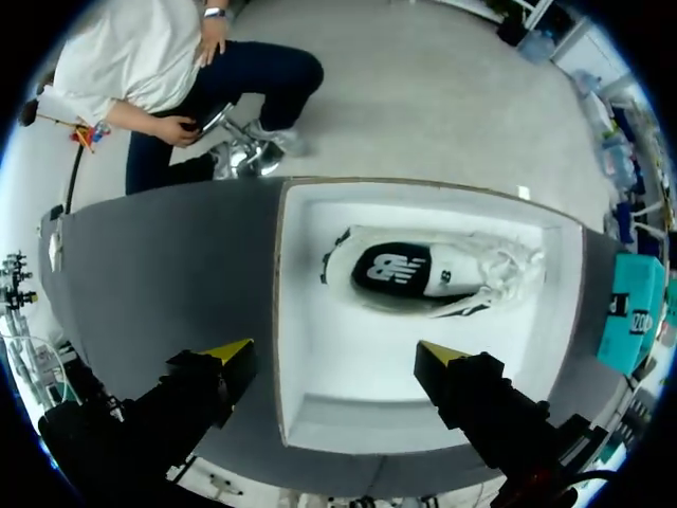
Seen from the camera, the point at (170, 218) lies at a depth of 309 mm.
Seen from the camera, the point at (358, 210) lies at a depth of 272 mm.
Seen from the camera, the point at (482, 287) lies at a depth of 174 mm.
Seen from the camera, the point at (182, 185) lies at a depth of 307 mm.
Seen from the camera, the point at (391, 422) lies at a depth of 237 mm.
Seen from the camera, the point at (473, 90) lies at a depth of 902 mm.
